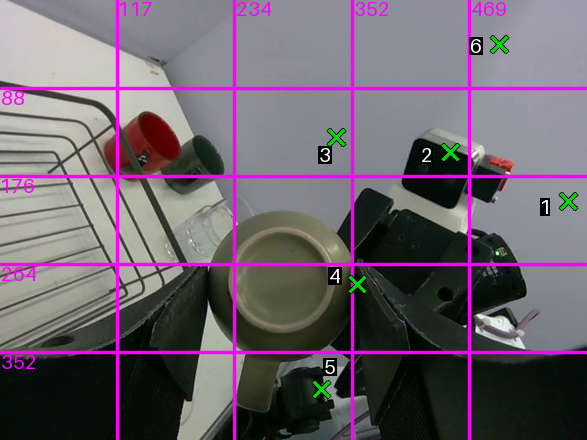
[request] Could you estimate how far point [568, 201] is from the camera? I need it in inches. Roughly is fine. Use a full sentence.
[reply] As far as I can tell, point [568, 201] is 28 in from the camera.
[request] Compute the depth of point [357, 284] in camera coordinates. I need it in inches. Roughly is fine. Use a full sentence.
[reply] Point [357, 284] is at a depth of 5 in.
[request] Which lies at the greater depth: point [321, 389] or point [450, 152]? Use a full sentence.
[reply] Of point [321, 389] and point [450, 152], the more distant from the viewpoint is point [321, 389].
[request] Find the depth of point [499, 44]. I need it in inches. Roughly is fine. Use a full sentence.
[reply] The camera depth at point [499, 44] is 28 in.
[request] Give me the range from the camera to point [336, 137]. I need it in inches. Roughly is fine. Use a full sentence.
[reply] As far as I can tell, point [336, 137] is 32 in from the camera.
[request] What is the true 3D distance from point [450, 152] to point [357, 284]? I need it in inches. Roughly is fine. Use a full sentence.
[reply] The segment joining point [450, 152] and point [357, 284] has a length of 5 in.
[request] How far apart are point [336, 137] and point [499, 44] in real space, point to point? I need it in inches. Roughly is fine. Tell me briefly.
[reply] Straight-line distance, point [336, 137] to point [499, 44]: 15 in.
